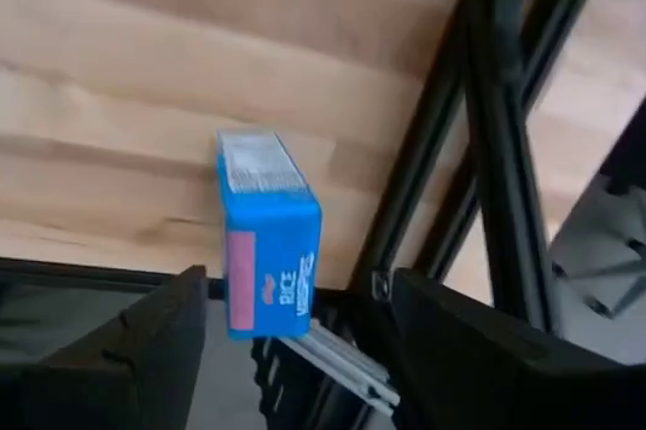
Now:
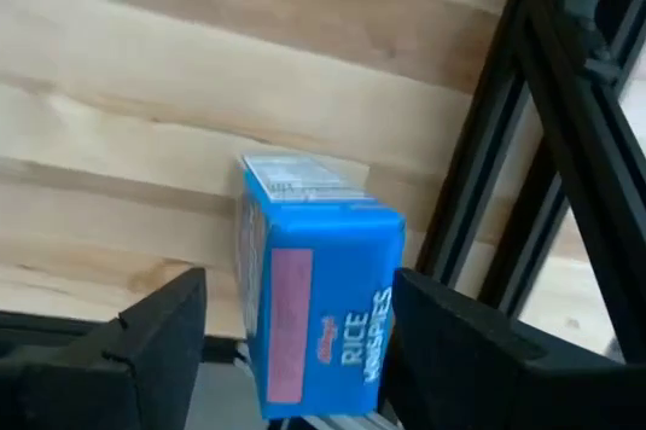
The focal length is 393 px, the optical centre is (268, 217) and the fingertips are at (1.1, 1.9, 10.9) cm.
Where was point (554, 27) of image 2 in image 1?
[484, 40]
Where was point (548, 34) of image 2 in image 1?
[479, 45]
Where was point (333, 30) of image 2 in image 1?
[310, 26]
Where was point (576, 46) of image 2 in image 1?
[497, 59]
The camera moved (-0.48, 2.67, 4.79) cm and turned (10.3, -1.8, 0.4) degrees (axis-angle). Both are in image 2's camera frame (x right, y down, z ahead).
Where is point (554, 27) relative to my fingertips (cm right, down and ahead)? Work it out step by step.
In image 1: (484, 40)
Lens distortion: small
Corrected for the turn = (484, 40) rotated by (-10.3, 1.8, -0.4) degrees = (485, 116)
Disparity in y = 116 − 27 = 89 px
Pixels from centre = 116 − 217 = -101 px
Depth = (focal length × move down − pixels from centre × move ahead) ÷ disparity = (393 × 2.67 − (-101) × 4.79) ÷ 89 = (1049.31 − (-483.79)) ÷ 89 = 1533.1 ÷ 89 = 17.2 cm
Right of the camera ≈ 12.7 cm
Down from the camera ≈ -8.5 cm
Offset = (right, down, depth) − fingertips = (12.7, -8.5, 17.2) − (1.1, 1.9, 10.9) = (11.6, -10.4, 6.3) cm
If I closed now, would that point be between the fingertips? no
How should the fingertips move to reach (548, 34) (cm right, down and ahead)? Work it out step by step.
In image 1: (479, 45)
Lens distortion: small
Corrected for the turn = (479, 45) rotated by (-10.3, 1.8, -0.4) degrees = (481, 120)
Disparity in y = 120 − 34 = 86 px
Pixels from centre = 120 − 217 = -97 px
Depth = (focal length × move down − pixels from centre × move ahead) ÷ disparity = (393 × 2.67 − (-97) × 4.79) ÷ 86 = (1049.31 − (-464.63)) ÷ 86 = 1513.94 ÷ 86 = 17.6 cm
Right of the camera ≈ 12.7 cm
Down from the camera ≈ -8.4 cm
Offset = (right, down, depth) − fingertips = (12.7, -8.4, 17.6) − (1.1, 1.9, 10.9) = (11.6, -10.3, 6.7) cm
If I closed now, would that point be between the fingertips? no
